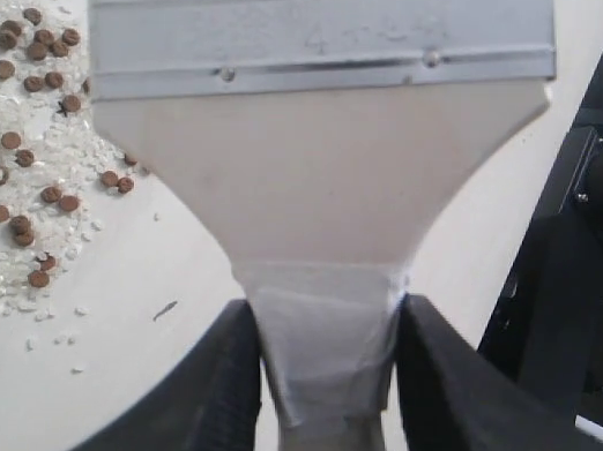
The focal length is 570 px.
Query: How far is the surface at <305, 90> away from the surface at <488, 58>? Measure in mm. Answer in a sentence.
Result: The actual distance between the surface at <305, 90> and the surface at <488, 58> is close to 29 millimetres.
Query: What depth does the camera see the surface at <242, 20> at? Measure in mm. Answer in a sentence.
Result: The depth of the surface at <242, 20> is 91 millimetres.
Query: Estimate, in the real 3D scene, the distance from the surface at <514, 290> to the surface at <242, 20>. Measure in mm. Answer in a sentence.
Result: Taking depth into account, the surface at <514, 290> and the surface at <242, 20> are 421 millimetres apart.
